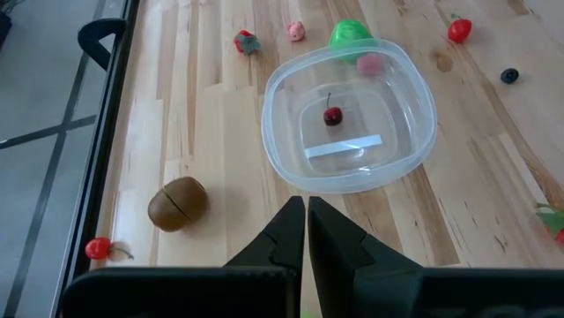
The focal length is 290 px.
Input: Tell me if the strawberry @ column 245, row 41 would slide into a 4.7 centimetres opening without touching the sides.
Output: Yes.
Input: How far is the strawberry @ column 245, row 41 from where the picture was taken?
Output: Judging by eye, the strawberry @ column 245, row 41 is 42.2 centimetres from the camera.
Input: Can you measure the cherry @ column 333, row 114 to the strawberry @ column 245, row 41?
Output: Measured point to point, the cherry @ column 333, row 114 and the strawberry @ column 245, row 41 are 18.9 centimetres apart.
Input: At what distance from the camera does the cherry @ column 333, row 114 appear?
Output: Judging by eye, the cherry @ column 333, row 114 is 33.7 centimetres from the camera.
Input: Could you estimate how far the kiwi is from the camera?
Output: The range from the camera to the kiwi is 29.9 centimetres.
